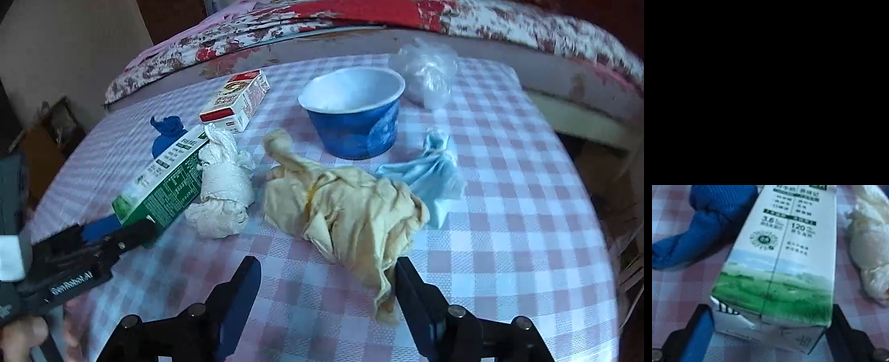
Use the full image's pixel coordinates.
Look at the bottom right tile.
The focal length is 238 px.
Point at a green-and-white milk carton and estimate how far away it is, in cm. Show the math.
Pixel: (778, 249)
Opposite edges: (734, 243), (835, 268)
Size in pixels = √((835 - 734)² + (268 - 243)²) = 104 px
Real size ≈ 5.4 cm
Depth = focal length × real size / size in pixels = 238 × 5.4 / 104 = 12.4 cm
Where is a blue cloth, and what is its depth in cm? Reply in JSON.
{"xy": [712, 202], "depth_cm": 15.5}
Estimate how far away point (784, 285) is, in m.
0.109
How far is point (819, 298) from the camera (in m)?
0.106
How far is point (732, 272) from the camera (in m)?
0.112
